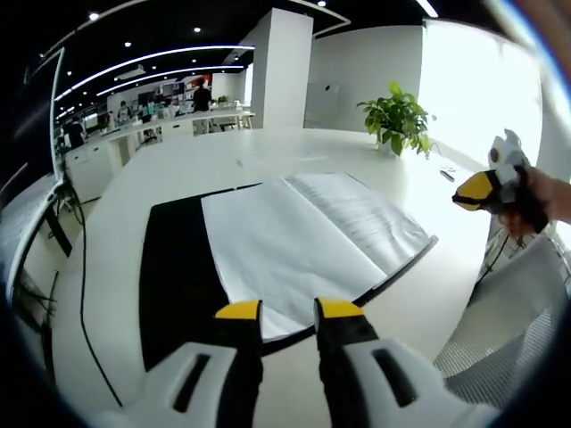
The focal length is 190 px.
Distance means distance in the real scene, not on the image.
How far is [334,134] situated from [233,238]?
1084 mm

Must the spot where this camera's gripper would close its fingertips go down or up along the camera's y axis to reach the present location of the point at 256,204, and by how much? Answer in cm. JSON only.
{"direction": "up", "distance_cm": 7.6}

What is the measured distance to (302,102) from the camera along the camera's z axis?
270.8 centimetres

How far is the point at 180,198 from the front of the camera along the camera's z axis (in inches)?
13.61

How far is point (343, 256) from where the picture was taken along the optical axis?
23.8 centimetres

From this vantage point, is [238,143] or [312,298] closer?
[312,298]

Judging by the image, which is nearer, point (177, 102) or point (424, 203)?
point (424, 203)

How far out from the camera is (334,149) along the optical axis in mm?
745

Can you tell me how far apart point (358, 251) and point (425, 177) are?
626mm

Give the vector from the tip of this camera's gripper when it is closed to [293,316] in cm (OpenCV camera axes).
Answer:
(0.3, 4.6, 5.5)

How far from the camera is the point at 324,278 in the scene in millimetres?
210

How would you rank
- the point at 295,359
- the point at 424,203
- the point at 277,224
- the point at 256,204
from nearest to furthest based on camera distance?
the point at 295,359
the point at 277,224
the point at 256,204
the point at 424,203

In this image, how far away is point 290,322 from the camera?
16.5cm

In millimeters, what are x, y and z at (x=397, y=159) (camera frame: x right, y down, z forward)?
(540, -271, 784)

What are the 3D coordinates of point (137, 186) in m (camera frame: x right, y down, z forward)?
(-0.405, -0.074, 0.385)

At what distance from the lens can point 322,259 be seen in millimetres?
233

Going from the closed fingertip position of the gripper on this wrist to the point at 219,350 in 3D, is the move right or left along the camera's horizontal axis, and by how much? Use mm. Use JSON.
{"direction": "left", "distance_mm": 30}

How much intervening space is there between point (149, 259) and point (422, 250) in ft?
1.422

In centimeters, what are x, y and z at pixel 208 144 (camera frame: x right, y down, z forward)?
(-33.5, -29.3, 70.6)

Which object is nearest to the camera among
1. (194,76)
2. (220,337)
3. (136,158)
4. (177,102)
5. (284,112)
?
(220,337)

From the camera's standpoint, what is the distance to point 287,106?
2.633 metres

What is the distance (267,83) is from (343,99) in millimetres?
1339

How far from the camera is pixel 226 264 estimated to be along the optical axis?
222mm

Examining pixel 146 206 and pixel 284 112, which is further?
pixel 284 112

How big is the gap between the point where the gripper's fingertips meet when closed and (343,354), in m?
0.063

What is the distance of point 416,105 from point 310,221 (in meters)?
0.854

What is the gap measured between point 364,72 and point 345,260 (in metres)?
3.250
